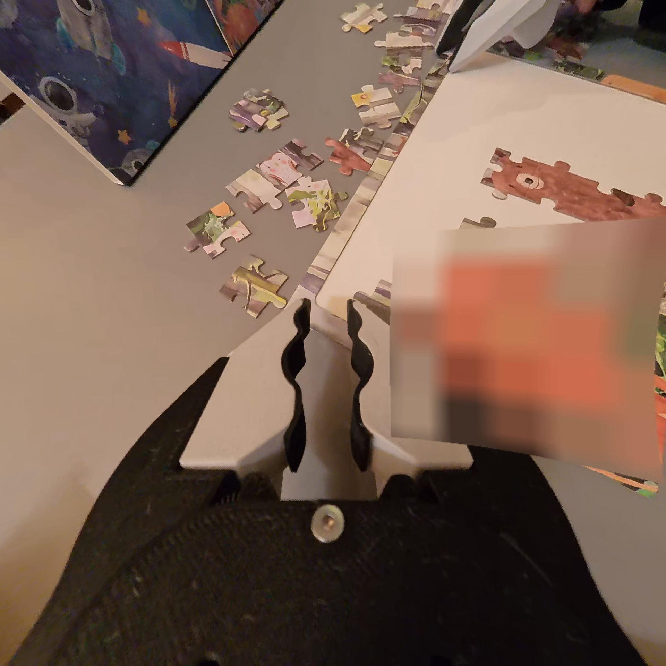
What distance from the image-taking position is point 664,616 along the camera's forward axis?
0.416ft

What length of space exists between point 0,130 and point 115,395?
0.813 feet

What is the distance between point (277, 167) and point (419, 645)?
24.3 cm

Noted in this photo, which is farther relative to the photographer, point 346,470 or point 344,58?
point 344,58

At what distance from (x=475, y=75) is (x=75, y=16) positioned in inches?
10.81

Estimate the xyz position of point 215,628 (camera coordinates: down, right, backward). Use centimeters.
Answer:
(4.1, -1.6, -3.9)

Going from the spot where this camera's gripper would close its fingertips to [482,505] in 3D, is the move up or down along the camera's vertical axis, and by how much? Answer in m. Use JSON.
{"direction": "down", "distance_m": 0.049}

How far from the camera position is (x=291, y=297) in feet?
0.587

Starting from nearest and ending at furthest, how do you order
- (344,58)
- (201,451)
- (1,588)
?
1. (201,451)
2. (1,588)
3. (344,58)

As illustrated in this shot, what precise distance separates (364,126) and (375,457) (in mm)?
242

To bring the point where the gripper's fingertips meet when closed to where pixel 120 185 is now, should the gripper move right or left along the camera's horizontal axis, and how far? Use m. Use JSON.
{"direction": "left", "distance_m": 0.155}

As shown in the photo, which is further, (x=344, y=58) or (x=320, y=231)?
(x=344, y=58)

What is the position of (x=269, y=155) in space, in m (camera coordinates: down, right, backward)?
(-0.134, -0.048, -0.211)

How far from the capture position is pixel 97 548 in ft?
0.164

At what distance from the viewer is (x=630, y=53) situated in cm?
23.4

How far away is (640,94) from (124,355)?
0.422 metres

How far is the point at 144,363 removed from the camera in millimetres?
166

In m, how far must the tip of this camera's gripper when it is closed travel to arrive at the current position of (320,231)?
0.067

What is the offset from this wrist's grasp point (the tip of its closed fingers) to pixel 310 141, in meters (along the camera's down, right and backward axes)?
(-0.133, -0.017, -0.062)

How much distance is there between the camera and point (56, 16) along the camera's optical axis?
0.151 meters

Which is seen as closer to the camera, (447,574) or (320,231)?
(447,574)

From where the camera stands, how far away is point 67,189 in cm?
20.4

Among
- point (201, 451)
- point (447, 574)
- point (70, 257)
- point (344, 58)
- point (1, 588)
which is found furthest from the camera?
point (344, 58)

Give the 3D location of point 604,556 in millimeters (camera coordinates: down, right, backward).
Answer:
(107, 131, -134)

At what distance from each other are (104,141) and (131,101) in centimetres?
3.4

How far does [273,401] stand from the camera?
79mm

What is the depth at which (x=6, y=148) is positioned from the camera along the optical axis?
216 millimetres
